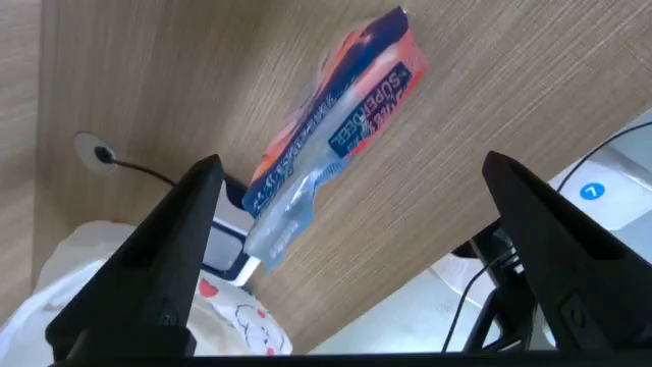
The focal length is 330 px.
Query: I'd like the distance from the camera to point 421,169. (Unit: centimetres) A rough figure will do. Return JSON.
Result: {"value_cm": 27}
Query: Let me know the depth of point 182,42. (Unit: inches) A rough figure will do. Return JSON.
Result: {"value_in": 11}
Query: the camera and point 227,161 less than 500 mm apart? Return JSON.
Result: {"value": true}
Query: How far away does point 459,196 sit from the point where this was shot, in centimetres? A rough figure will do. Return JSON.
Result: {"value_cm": 27}
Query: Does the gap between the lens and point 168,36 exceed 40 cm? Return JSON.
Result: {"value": false}
